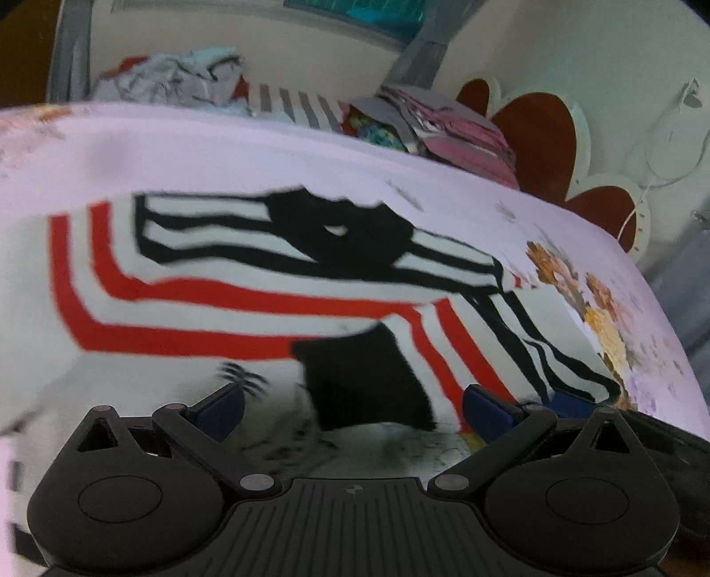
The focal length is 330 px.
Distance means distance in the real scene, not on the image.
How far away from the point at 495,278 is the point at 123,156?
17.29 inches

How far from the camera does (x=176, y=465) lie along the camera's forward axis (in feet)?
0.20

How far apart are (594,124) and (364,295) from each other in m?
1.43

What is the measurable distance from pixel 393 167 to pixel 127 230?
365 mm

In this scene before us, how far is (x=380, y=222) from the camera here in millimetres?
337

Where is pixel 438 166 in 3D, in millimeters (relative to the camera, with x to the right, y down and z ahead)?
(141, -246, 528)

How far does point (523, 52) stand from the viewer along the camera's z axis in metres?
1.24

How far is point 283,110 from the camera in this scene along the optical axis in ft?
3.95

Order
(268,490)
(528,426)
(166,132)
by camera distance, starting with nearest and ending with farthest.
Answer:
1. (268,490)
2. (528,426)
3. (166,132)

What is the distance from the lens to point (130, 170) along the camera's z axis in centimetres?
25.4

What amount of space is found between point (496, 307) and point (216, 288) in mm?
255

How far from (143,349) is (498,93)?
1.88 meters

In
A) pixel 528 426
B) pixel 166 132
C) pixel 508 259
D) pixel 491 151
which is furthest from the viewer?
pixel 491 151

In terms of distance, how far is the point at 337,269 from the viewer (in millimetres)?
273

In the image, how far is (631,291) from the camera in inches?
23.07

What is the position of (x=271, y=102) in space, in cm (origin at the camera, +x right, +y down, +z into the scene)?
(-37.5, -90.8, 122.7)

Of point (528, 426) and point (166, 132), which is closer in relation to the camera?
point (528, 426)

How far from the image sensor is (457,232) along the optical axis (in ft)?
1.33

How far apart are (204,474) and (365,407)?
151 millimetres

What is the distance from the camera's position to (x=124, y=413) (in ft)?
0.46

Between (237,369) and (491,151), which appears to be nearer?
(237,369)

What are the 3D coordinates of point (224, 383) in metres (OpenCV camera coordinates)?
(-0.077, 0.043, 0.180)

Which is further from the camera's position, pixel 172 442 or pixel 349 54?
pixel 349 54
